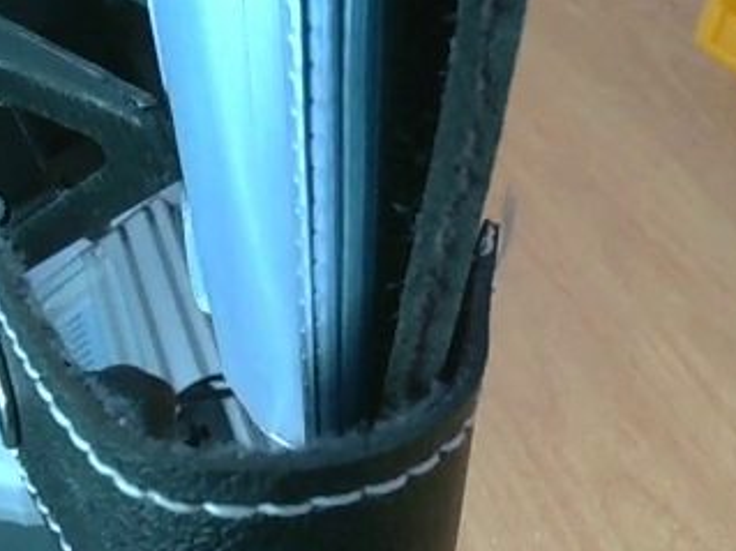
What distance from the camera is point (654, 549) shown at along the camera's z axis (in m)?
0.46

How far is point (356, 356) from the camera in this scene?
0.06 m

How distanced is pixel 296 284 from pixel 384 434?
1.2 cm

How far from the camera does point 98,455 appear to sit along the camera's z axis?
58 mm

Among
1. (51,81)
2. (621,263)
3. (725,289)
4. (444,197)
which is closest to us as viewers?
(444,197)

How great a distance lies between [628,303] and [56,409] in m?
0.50

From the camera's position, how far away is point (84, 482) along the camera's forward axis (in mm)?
60

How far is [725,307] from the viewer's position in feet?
1.65

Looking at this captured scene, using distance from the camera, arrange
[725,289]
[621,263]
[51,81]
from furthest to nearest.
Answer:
1. [621,263]
2. [725,289]
3. [51,81]

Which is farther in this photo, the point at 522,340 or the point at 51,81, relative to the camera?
the point at 522,340

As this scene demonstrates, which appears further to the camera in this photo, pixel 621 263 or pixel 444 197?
pixel 621 263

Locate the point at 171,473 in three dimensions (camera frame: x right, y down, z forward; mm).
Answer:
(-12, 12, 55)

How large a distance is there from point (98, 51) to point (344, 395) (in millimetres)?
188

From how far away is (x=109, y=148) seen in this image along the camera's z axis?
16.8 centimetres

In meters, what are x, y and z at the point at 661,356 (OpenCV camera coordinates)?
(0.163, 0.045, 0.505)

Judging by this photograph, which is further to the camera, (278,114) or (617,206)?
(617,206)

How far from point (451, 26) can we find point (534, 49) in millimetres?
648

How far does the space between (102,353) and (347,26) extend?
707mm

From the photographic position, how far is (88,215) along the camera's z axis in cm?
18.4

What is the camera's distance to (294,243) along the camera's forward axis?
0.201 ft

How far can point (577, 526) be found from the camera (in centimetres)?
48.0

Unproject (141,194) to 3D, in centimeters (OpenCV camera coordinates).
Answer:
(-4.3, -1.5, 17.1)
